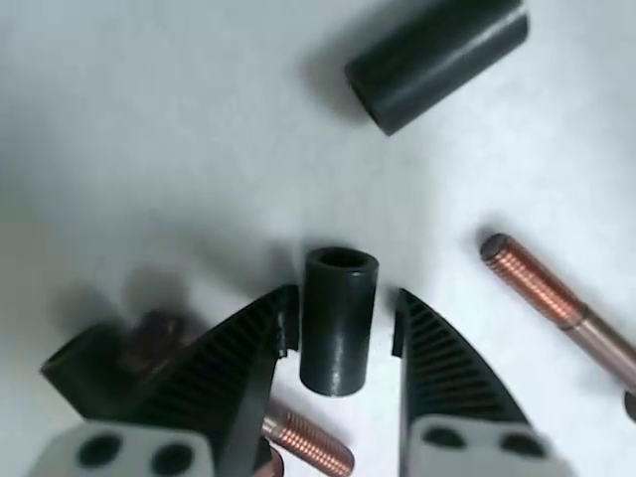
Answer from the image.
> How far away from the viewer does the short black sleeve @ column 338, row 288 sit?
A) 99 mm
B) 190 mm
A)
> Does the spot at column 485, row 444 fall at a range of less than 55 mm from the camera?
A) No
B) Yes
A)
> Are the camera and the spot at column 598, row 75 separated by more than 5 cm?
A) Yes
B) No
A)
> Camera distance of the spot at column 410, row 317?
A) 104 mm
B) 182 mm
A)
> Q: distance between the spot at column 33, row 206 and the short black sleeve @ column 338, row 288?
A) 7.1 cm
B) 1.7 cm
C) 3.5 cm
A)
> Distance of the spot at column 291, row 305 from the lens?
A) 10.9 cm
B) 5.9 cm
A)
